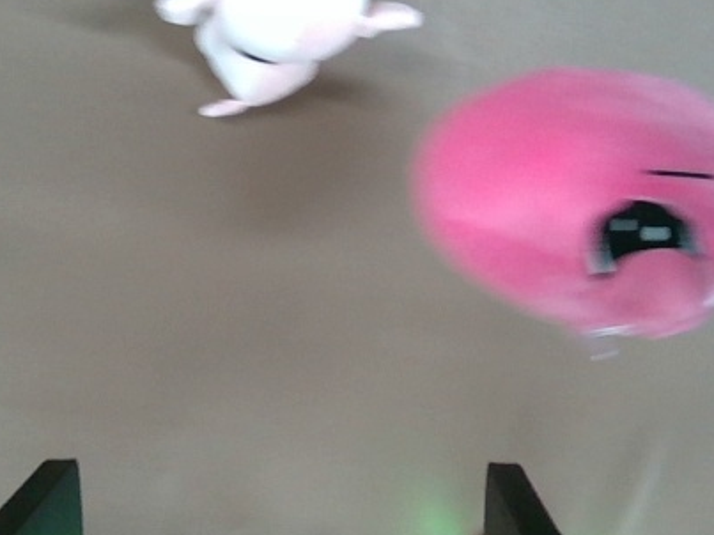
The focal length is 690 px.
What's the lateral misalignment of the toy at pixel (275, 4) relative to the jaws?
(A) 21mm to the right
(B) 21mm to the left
(B)
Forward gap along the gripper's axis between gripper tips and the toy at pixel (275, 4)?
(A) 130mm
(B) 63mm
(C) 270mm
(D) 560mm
(C)
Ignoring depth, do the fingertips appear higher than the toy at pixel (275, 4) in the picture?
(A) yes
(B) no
(B)
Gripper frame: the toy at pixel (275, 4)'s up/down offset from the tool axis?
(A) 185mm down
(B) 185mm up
(B)
